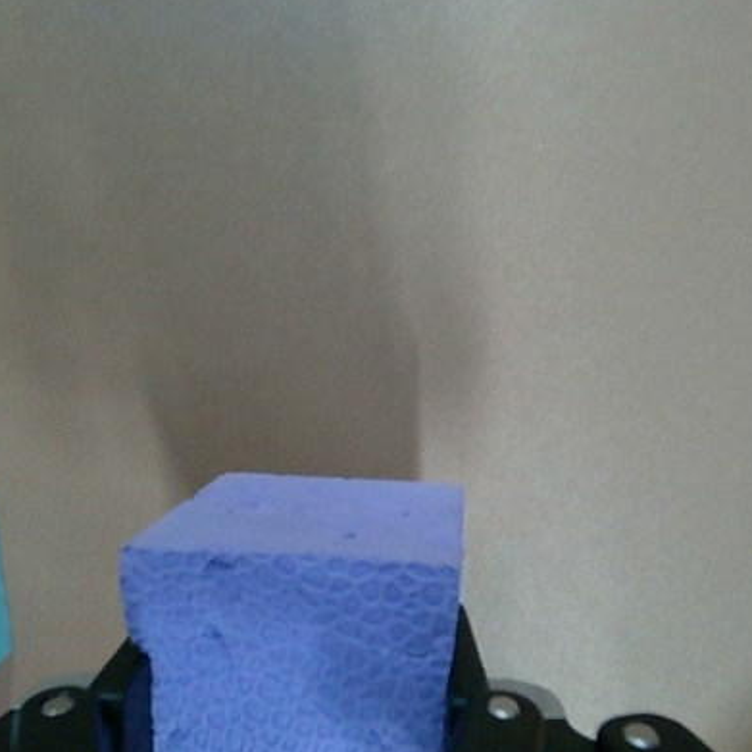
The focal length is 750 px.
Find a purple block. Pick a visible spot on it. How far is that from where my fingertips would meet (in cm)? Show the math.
Where the fingertips would meet: at (307, 665), depth: about 16.4 cm
Purple block: at (291, 601), depth: about 12.5 cm
Forward = object depth - fingertip depth = 12.5 - 16.4 = -3.9 cm
Right of the fingertips: about 0.0 cm
Down from the fingertips: about -2.6 cm
Total distance = sqrt(forward^2 + right^2 + down^2) = sqrt((-3.9)^2 + 0.0^2 + (-2.6)^2) = 4.7 cm
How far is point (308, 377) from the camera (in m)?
0.219
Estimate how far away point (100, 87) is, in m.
0.211
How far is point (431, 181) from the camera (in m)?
0.210
